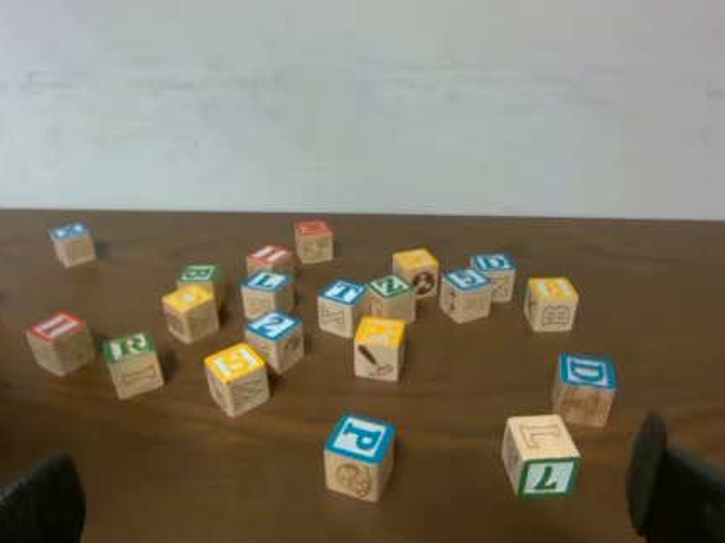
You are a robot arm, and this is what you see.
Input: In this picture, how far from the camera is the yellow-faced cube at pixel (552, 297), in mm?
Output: Approximately 408 mm.
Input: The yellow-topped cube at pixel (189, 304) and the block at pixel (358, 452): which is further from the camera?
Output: The yellow-topped cube is farther.
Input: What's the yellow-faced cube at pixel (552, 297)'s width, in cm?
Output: Probably around 3.8 cm.
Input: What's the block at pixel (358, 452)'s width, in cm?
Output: Around 3.6 cm, I'd say.
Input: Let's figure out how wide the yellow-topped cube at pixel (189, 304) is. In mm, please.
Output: I'd say 36 mm.
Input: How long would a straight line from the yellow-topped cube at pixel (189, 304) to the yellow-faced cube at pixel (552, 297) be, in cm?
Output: Just about 27.0 cm.
